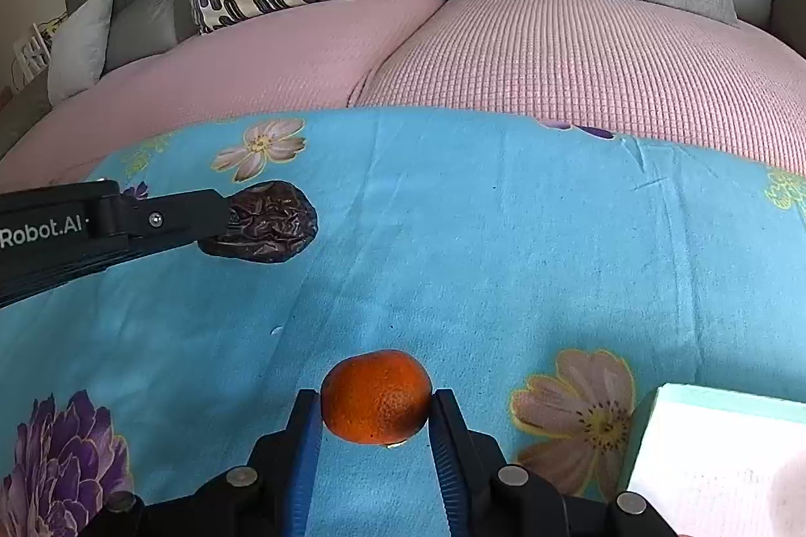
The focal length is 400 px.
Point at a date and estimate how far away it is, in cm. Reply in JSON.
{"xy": [265, 231], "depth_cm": 16.1}
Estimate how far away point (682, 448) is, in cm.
11.8
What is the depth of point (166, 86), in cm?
54.2
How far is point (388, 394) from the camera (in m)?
0.113
